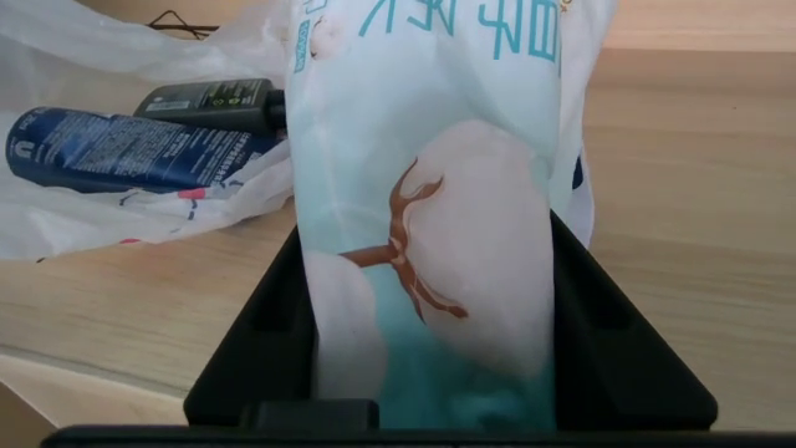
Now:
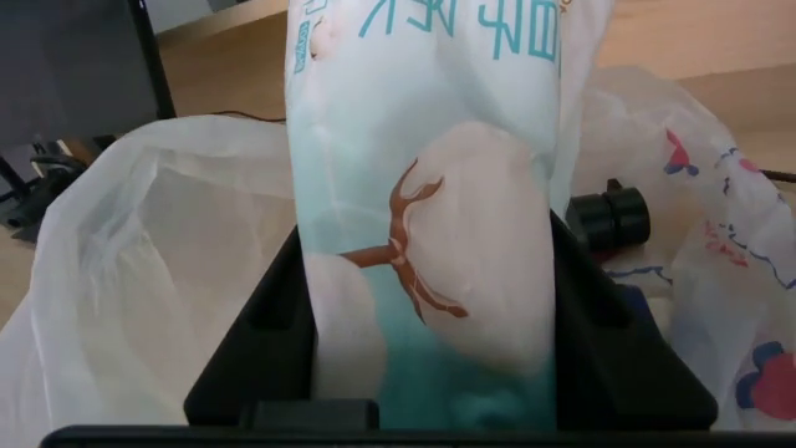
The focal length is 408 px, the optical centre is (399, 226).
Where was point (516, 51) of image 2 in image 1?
moved
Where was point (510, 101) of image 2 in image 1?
moved
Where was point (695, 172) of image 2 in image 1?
hidden
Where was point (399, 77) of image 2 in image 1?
moved
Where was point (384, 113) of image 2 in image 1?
moved
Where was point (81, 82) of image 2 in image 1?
out of view
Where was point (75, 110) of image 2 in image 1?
out of view
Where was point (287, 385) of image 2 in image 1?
on the gripper
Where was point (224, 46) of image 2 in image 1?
out of view
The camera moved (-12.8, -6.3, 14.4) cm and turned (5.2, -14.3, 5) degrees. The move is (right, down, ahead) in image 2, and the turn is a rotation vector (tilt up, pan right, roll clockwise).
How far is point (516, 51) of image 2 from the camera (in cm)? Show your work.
In image 1: it moved, so can't triangulate
Depth ≈ 8.6 cm
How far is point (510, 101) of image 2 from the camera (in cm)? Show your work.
In image 1: it moved, so can't triangulate
Depth ≈ 8.5 cm
